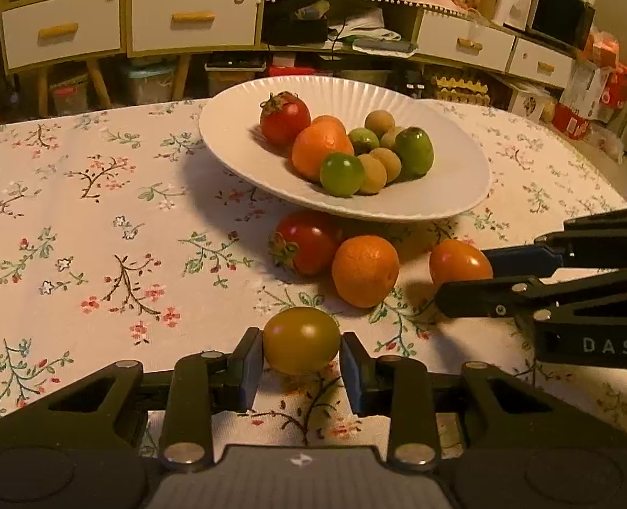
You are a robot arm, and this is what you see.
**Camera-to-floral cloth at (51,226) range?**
20.5 centimetres

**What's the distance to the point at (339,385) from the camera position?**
16.8 centimetres

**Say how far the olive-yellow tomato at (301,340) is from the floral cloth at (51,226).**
17.9 centimetres

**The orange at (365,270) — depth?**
18.6 centimetres

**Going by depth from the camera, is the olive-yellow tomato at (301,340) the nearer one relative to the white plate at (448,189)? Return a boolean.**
true

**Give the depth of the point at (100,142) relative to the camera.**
27.8 centimetres

